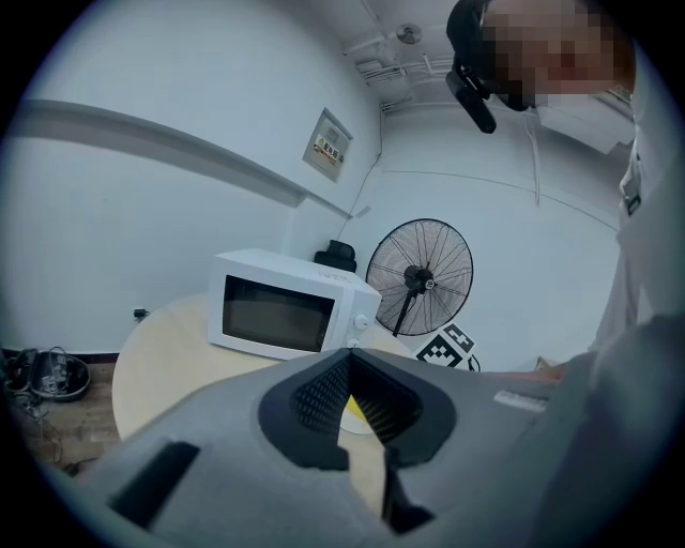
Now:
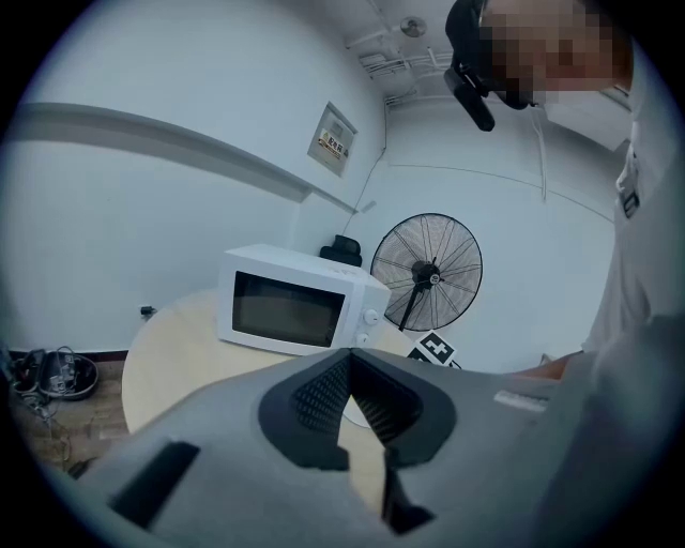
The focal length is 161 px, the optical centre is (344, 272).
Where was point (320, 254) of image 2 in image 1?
[314, 259]
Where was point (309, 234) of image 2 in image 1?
[304, 239]
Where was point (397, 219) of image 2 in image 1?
[392, 225]
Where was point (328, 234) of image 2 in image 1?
[322, 239]
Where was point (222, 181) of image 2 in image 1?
[217, 185]
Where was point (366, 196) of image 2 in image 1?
[361, 201]
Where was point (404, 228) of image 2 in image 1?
[399, 233]
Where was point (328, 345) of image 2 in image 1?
[317, 349]
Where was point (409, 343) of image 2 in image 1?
[403, 347]
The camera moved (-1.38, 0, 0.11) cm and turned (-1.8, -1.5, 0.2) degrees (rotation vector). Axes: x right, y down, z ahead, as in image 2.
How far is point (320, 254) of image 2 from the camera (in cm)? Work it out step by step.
In image 1: (314, 259)
Lens distortion: small
With the camera's turn undone = (314, 259) rotated by (1.8, 1.5, -0.2) degrees = (318, 254)
Disparity in x = 318 − 320 = -2 px, too small to triangulate
Depth ≈ 155.4 cm
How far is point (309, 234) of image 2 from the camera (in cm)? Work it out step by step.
In image 1: (304, 239)
Lens distortion: small
With the camera's turn undone = (304, 239) rotated by (1.8, 1.5, -0.2) degrees = (308, 234)
Disparity in x = 308 − 309 = -1 px, too small to triangulate
Depth ≈ 146.0 cm
